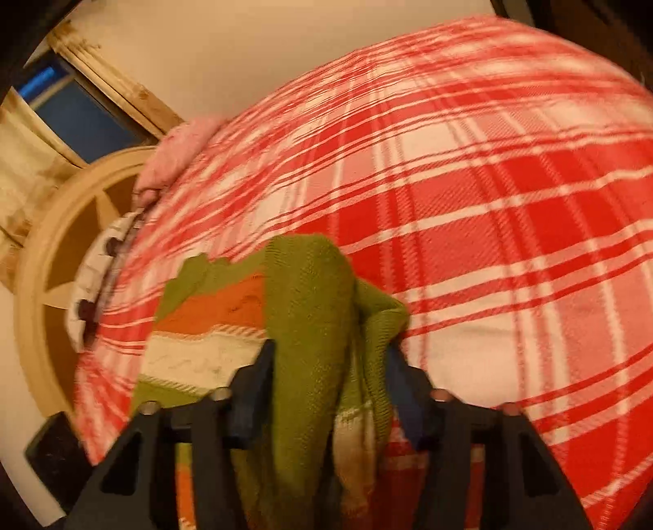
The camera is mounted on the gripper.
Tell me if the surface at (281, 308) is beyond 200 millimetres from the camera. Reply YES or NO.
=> NO
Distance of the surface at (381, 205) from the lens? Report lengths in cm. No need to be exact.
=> Maybe 15 centimetres.
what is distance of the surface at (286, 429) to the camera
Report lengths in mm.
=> The depth is 82 millimetres.
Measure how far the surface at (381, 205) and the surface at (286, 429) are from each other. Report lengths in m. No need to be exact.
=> About 0.14 metres apart.
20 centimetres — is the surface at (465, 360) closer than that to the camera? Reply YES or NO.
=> YES
